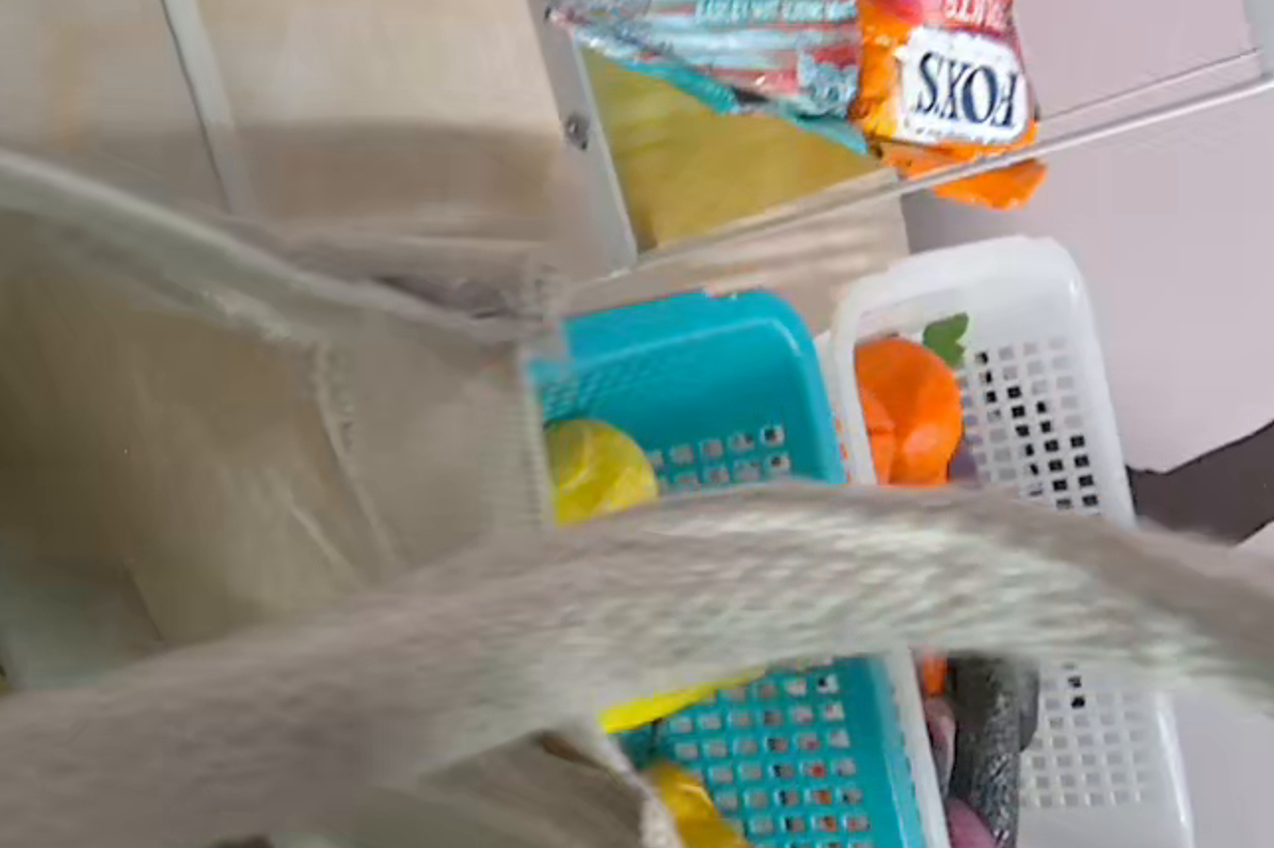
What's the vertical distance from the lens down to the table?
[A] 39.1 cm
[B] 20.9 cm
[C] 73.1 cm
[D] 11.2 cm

A

